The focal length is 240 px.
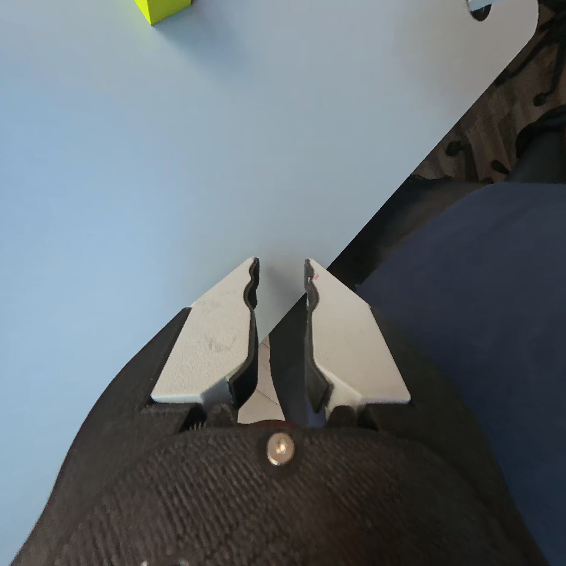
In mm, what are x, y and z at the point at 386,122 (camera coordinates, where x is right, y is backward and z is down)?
(80, -184, -124)

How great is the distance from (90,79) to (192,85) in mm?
48

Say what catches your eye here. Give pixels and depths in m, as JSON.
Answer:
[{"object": "table", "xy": [153, 183], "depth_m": 0.133}]

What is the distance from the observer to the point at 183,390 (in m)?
0.065

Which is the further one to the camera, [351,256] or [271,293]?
[351,256]

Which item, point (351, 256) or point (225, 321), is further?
point (351, 256)

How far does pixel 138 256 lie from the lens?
136 mm

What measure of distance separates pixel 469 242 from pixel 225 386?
22.1cm

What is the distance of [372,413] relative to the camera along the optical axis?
0.060 meters

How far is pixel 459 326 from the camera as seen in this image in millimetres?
165

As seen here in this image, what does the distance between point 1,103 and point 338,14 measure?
0.650ft

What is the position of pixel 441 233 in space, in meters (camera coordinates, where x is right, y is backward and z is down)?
(0.139, -0.209, -0.044)

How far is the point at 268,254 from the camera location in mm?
165

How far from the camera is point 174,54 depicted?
0.422 feet

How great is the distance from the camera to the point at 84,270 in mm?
127

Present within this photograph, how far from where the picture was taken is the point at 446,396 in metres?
0.064

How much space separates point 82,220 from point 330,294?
132mm

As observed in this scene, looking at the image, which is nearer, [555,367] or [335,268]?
[555,367]
